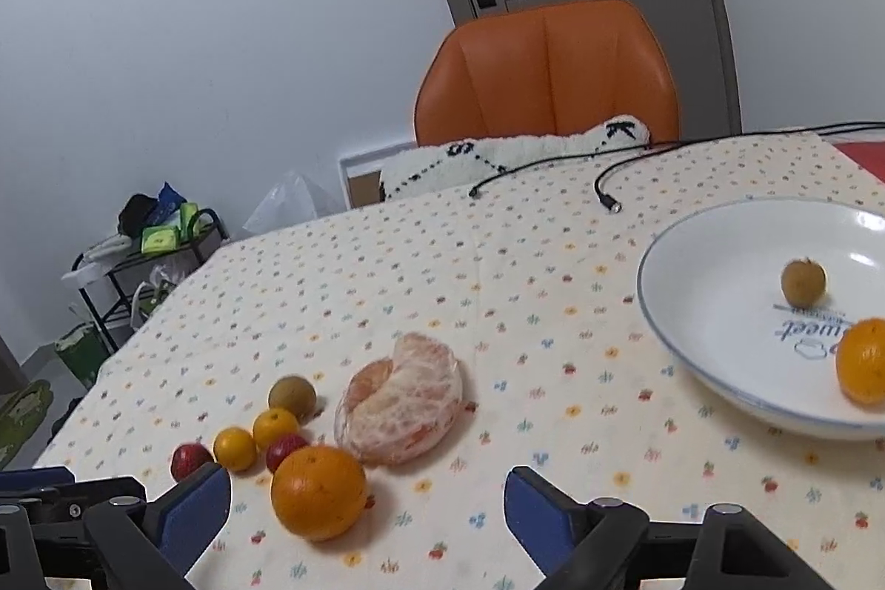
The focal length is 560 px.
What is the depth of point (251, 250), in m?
0.611
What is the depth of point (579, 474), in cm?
22.0
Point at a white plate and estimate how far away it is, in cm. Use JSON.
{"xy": [709, 277], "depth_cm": 27.4}
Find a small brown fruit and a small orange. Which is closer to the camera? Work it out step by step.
Small brown fruit: at (803, 281), depth: about 22.8 cm
Small orange: at (235, 451), depth: about 28.6 cm
Comparison: 22.8 < 28.6
Answer: small brown fruit
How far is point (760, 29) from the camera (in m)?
1.061
